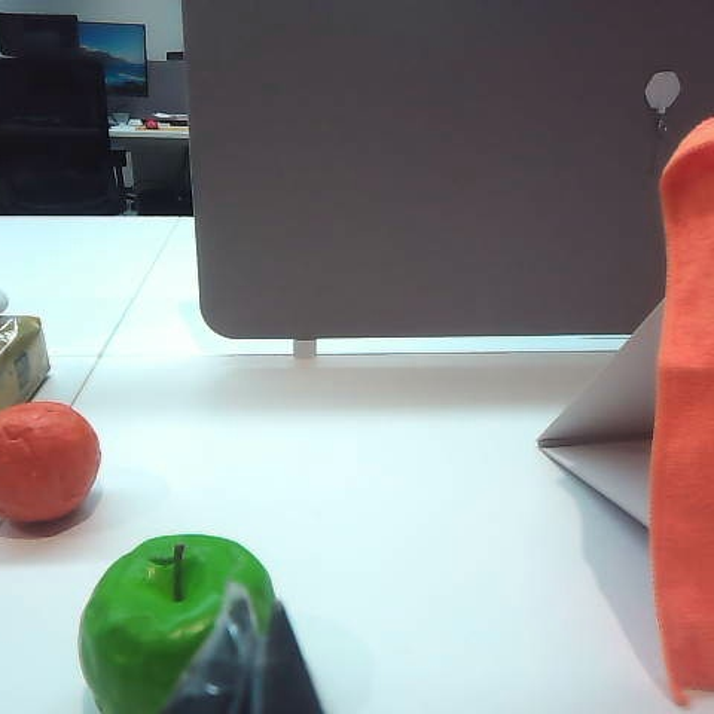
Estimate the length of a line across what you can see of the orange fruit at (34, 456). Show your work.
Real size ≈ 6.9 cm
Edge pixels: (34, 402), (34, 521)
Size in pixels = 521 − 402 = 119 px
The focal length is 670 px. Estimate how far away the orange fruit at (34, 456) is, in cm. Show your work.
Depth = focal length × real size / size in pixels = 670 × 6.9 / 119 = 38.8 cm
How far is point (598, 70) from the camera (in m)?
0.587
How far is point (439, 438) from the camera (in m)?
0.528
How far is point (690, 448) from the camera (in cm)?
30.4
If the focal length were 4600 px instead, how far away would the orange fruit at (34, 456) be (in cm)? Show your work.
Depth = focal length × real size / size in pixels = 4600 × 6.9 / 119 = 266.7 cm
